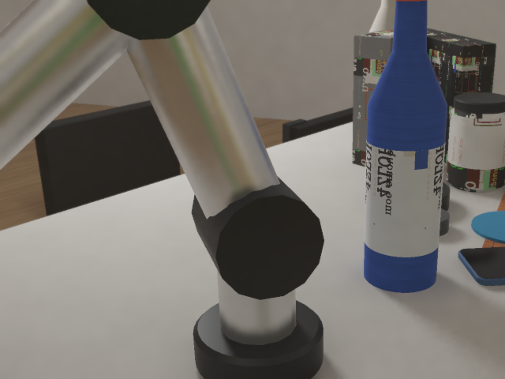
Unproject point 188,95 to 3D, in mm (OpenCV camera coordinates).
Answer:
(-44, -64, 451)

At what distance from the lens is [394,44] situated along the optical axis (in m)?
0.622

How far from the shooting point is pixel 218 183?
48.0cm

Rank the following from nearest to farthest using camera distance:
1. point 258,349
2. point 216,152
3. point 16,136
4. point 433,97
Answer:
point 16,136 < point 216,152 < point 258,349 < point 433,97

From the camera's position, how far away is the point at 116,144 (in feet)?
8.097

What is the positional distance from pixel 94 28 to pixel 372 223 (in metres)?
0.359

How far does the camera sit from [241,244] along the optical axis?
48.2cm

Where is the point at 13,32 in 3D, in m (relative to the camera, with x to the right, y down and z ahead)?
(-0.153, -0.100, 0.423)

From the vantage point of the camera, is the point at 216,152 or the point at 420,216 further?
the point at 420,216

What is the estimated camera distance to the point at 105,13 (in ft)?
1.329

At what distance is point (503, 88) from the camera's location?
3369 millimetres

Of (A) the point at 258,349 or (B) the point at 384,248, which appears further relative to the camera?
(B) the point at 384,248

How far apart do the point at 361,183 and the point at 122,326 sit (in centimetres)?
47.4

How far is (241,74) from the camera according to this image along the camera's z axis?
3.990 metres

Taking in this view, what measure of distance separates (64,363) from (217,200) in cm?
21.9

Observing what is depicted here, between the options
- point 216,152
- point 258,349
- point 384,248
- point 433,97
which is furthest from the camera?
point 384,248

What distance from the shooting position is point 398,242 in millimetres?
655

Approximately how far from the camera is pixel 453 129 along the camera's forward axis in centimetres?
92.5

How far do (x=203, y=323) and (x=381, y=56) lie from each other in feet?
1.846

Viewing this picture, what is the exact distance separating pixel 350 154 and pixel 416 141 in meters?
0.504

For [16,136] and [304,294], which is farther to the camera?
[304,294]

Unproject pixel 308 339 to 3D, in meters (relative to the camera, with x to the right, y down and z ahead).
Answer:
(0.045, 0.122, 0.537)

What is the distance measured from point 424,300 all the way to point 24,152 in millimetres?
3176
